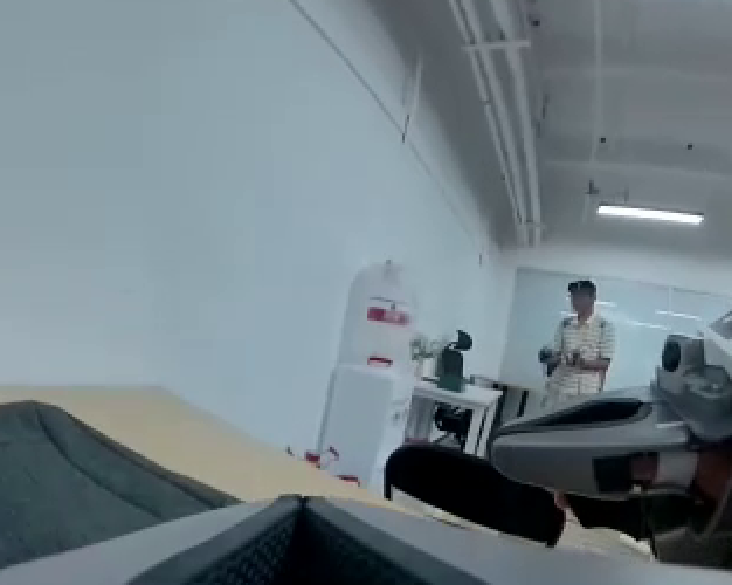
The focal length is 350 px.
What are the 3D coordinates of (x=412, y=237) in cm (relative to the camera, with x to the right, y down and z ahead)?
(28.0, -32.7, 213.0)

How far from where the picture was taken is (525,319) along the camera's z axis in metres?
4.750

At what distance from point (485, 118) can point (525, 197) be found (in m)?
0.976

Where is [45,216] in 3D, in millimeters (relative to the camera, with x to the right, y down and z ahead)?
(-614, -171, 518)

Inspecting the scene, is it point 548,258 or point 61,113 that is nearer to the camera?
point 61,113

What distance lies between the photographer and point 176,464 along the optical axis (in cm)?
41.4

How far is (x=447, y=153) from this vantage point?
2.575 m

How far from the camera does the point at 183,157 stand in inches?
31.15

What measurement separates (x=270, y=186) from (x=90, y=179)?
21.92 inches

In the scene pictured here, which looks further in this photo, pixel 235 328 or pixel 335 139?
pixel 335 139

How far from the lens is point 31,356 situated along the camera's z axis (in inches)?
19.80

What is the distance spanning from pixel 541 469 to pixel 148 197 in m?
0.874

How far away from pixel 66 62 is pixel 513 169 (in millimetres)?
3213

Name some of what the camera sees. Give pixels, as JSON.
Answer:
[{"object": "person", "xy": [578, 347]}]

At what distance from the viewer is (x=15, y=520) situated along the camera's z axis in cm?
13.1

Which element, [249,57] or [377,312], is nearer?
[249,57]

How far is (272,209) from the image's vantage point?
1093mm

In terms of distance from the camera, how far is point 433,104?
2.278m
